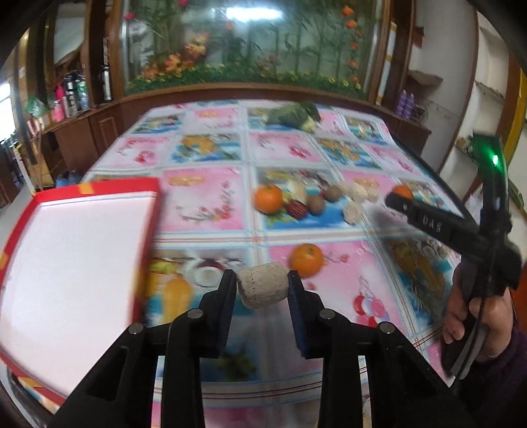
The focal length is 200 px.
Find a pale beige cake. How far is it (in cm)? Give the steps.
Position in the image: (263, 287)
Endpoints: (259, 264), (269, 305)
Size in pixels = √((269 − 259)² + (305 − 264)²) = 42 px
Actual size ≈ 2.7 cm
Depth = focal length × actual size ÷ size in pixels = 200 × 2.7 ÷ 42 = 12.9 cm
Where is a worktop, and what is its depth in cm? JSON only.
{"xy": [211, 201], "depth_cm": 24.9}
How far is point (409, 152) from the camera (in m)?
0.49
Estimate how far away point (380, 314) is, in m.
0.16
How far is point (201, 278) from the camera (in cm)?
17.5
